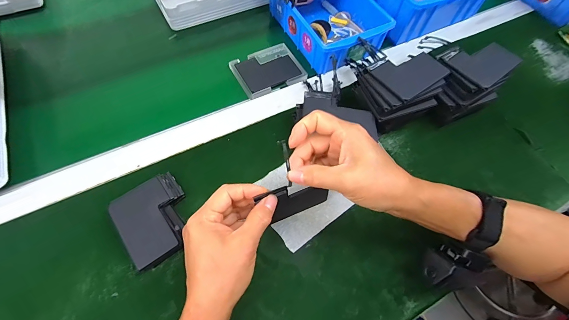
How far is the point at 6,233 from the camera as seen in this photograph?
31.2 centimetres

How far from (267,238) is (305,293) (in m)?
0.073

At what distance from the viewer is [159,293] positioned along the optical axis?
0.295 meters

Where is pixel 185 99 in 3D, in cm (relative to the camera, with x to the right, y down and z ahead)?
(-20.7, -12.7, 58.2)

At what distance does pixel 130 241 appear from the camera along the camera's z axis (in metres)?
0.296

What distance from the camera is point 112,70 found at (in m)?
0.509

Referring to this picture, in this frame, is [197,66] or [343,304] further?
[197,66]

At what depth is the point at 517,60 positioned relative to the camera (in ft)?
1.225

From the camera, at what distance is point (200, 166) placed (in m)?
0.363

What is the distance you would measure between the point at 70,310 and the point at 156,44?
1.462ft

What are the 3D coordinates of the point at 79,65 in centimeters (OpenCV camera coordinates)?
(-35.3, -16.3, 48.1)

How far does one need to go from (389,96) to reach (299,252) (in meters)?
0.220

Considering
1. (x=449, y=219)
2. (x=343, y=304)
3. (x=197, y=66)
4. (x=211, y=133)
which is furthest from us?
(x=197, y=66)

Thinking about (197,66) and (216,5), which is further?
(197,66)

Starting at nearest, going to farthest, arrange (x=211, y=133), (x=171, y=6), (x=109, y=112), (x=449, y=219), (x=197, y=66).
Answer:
(x=449, y=219), (x=211, y=133), (x=171, y=6), (x=109, y=112), (x=197, y=66)

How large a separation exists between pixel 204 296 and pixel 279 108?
10.69 inches

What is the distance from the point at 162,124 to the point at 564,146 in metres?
0.690

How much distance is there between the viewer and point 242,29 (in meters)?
0.545

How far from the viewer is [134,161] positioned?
36.1 centimetres

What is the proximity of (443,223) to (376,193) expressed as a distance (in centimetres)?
8.5

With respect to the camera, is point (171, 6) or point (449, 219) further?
point (171, 6)

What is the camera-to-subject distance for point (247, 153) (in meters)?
0.372

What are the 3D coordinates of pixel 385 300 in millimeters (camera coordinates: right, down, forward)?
(110, 153, 299)
